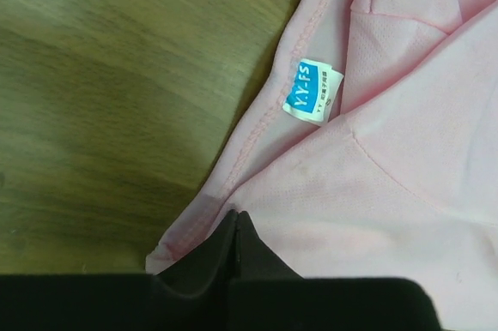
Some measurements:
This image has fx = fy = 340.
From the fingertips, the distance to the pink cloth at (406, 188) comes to 10 cm.
